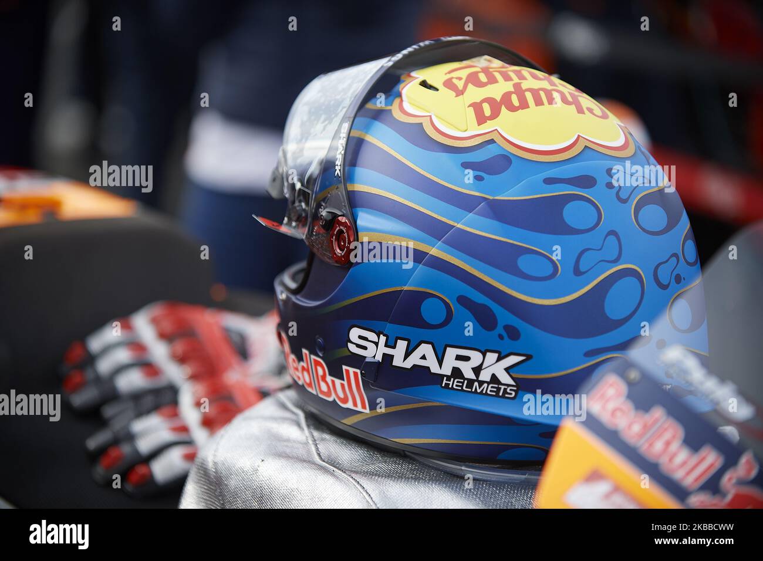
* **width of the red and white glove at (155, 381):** 12.9 cm
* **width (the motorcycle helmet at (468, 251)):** 27.1 cm
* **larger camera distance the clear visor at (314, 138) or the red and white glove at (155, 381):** the red and white glove
